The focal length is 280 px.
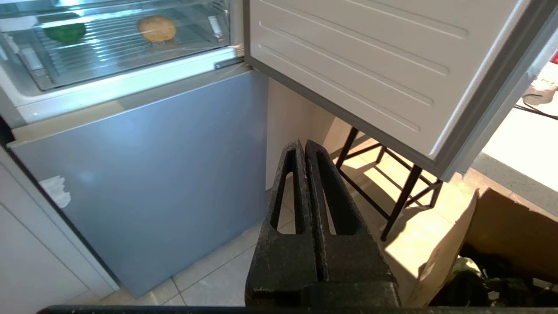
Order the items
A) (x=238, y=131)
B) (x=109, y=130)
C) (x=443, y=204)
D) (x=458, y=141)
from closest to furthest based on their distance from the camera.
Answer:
1. (x=458, y=141)
2. (x=109, y=130)
3. (x=238, y=131)
4. (x=443, y=204)

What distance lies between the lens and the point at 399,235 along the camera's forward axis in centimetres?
131.2

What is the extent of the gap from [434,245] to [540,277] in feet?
1.176

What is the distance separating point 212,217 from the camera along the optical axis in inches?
41.56

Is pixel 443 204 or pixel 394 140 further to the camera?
pixel 443 204

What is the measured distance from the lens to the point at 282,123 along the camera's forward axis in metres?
1.125

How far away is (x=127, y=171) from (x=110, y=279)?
22.03 inches

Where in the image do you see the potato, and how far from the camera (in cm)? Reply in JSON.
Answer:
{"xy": [156, 28], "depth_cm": 65.1}

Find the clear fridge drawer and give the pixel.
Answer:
(113, 66)

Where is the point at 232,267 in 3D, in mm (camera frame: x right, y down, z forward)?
(-196, 462, 1172)

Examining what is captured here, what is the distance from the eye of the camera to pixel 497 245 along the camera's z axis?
1103 mm

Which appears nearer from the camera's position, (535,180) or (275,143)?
(535,180)

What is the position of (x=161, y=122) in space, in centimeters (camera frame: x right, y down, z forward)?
(-29.0, -8.2, 69.7)

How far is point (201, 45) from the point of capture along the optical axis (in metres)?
0.733

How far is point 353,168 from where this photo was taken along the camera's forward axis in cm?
161.2

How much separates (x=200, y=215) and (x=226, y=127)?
357 mm

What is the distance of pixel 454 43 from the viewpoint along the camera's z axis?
0.390 metres

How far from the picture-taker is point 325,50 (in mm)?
555

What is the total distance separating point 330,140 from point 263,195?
49.4 cm
